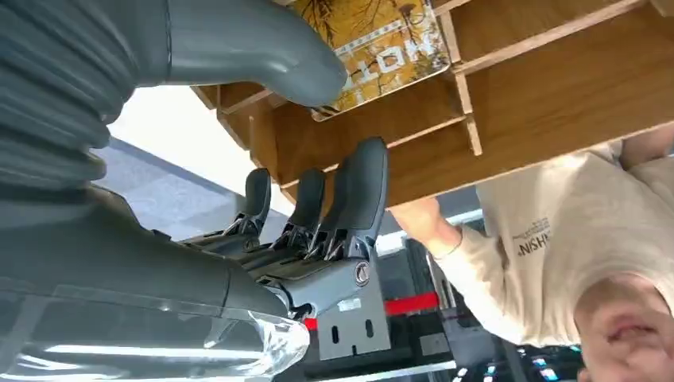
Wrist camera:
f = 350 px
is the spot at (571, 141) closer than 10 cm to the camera No
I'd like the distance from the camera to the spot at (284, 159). 19.3 cm
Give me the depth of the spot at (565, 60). 17.5 cm
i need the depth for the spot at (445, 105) 16.6 cm
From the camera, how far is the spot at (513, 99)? 18.0 cm
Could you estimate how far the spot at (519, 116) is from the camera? 17.6 cm
